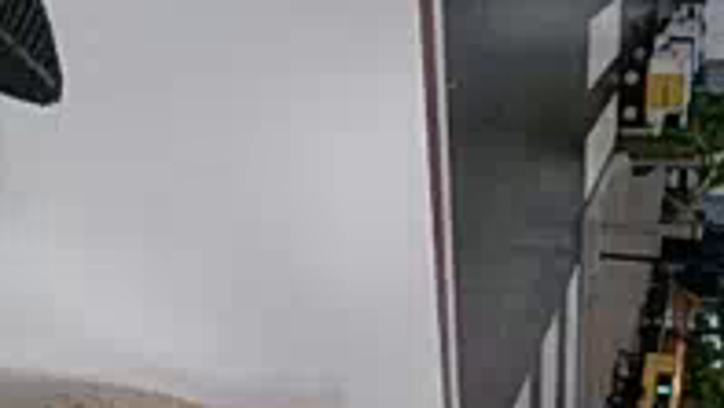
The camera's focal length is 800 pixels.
- Let me know the depth of the spot at (141, 104). Answer in centimetres. Return JSON.
- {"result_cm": 30}
- Give me the depth of the spot at (615, 207). Answer in centimetres. Return JSON.
- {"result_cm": 774}
- Distance from the spot at (457, 185) to the spot at (501, 277) in centimetres? Return JSON.
- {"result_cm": 93}
- what is distance of the spot at (457, 185) to the camera
Answer in centimetres. Return JSON.
- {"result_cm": 340}
- Is the spot at (123, 402) nearer to the camera than the spot at (501, 277), or the other way round? Return JSON.
- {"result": "spot at (123, 402)"}
